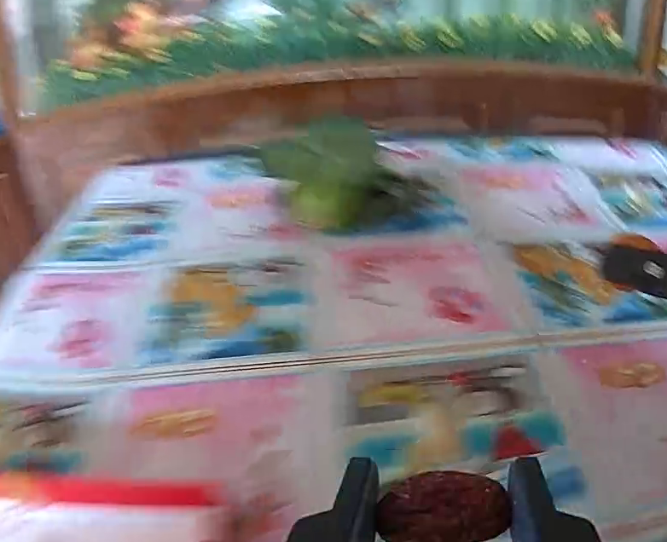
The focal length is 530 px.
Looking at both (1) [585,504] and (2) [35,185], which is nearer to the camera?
(1) [585,504]

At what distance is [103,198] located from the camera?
0.581m

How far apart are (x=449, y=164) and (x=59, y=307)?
16.86 inches

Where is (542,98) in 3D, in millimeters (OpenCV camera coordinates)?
(534, -478, 1273)

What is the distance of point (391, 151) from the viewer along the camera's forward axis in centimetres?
61.1

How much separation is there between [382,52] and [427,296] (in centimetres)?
104.3

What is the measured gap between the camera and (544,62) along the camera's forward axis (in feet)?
4.149

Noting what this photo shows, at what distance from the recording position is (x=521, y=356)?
0.320 meters

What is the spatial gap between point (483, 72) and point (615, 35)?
43.6cm

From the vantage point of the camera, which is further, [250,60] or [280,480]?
[250,60]

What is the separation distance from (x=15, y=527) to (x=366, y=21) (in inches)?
51.11

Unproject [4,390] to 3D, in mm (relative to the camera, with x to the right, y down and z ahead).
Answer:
(-247, 75, 325)

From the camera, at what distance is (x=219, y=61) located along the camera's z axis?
1.238 meters

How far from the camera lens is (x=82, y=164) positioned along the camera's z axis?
4.213ft

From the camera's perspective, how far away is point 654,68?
1.231 m

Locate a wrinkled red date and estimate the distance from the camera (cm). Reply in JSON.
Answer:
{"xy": [443, 512], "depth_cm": 10.1}

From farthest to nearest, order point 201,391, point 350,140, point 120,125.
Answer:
point 120,125
point 350,140
point 201,391

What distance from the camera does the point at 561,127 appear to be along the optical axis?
4.340 ft
